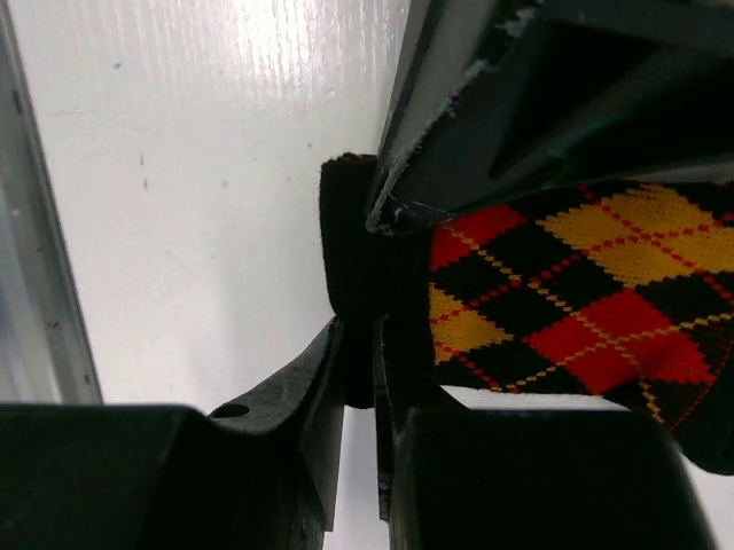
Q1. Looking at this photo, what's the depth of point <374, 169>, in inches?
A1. 5.1 inches

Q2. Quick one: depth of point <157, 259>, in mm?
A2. 158 millimetres

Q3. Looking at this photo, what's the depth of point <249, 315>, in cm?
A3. 16.2 centimetres

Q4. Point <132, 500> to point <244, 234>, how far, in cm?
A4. 12.9 centimetres

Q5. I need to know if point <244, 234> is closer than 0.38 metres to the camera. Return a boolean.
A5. true

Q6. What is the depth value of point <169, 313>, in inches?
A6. 6.4 inches

